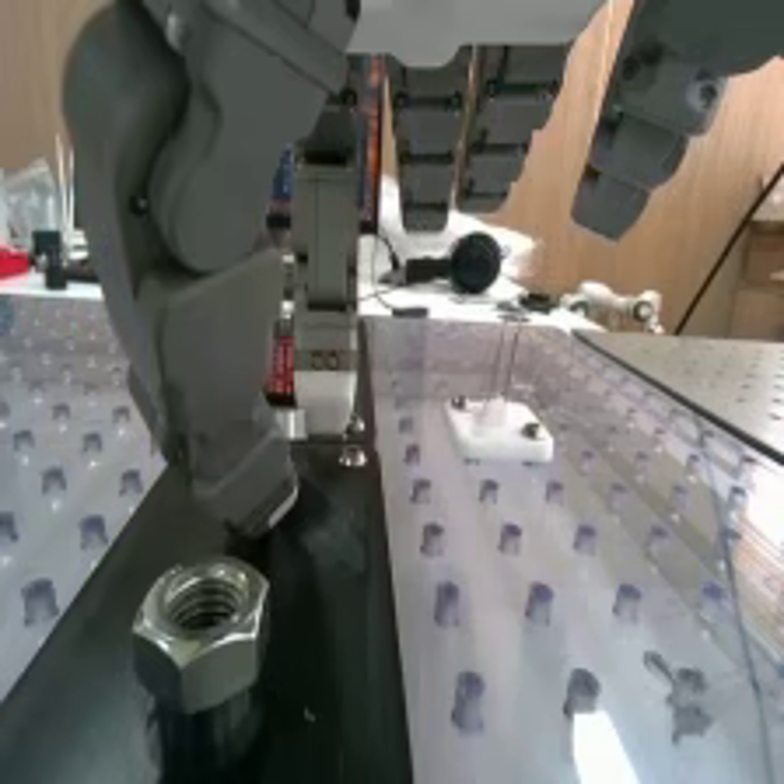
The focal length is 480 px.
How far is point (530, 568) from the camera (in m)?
0.13
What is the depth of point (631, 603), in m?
0.12
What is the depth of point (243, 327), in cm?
9.0
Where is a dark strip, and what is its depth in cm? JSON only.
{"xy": [323, 614], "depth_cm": 10.2}
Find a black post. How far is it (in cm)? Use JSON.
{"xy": [211, 743], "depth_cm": 7.5}
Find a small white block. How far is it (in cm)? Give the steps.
Position in the image: (498, 432)
Endpoints: (449, 430), (547, 430)
Size in the image = 547 - 449 = 98 px
Physical size ≈ 4.0 cm
Depth = focal length × physical size / size in the image = 480 × 4.0 / 98 = 19.6 cm
